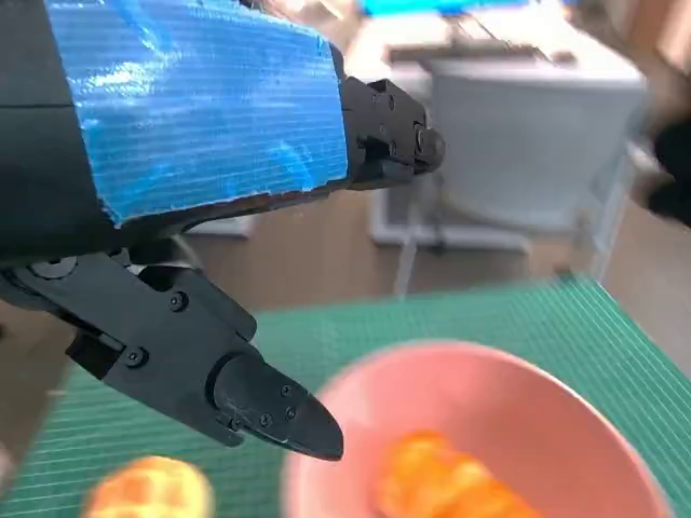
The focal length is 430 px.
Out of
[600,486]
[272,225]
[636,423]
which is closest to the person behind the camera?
[600,486]

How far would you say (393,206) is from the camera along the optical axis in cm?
161.2

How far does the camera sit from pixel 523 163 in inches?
39.65

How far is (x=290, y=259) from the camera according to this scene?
1.64m

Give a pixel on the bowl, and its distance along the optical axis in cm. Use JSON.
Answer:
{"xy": [561, 422], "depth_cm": 28.7}

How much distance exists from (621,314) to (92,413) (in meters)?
0.55

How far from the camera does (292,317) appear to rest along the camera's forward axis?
1.602 feet

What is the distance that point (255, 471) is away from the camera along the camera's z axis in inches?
13.41

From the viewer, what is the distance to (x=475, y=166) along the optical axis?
1.04m

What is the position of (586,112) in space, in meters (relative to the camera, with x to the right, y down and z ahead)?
(0.528, -0.324, 0.912)

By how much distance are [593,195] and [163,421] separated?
104.2 centimetres

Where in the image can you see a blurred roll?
(152, 491)

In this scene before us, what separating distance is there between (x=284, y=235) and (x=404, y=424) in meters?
1.52

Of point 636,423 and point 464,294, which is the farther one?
point 464,294

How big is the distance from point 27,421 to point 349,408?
4.185ft

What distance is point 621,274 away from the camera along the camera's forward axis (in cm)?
158.7

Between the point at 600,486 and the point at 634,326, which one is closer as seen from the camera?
the point at 600,486

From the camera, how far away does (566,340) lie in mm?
439

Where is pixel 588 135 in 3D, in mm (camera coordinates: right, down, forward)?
(546, -282, 936)
